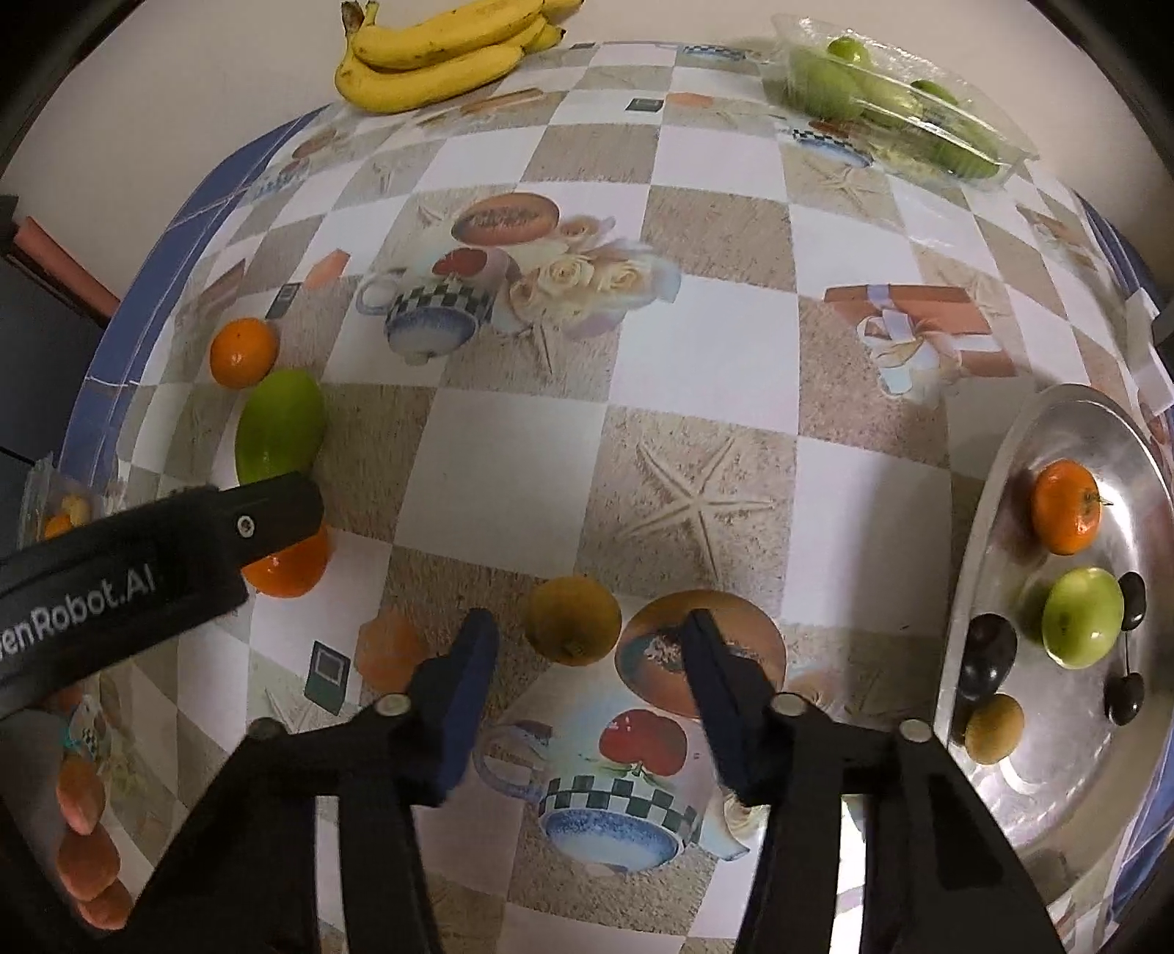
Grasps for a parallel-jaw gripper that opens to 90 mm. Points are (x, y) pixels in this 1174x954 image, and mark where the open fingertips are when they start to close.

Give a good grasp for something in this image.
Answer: [[562, 543], [592, 697]]

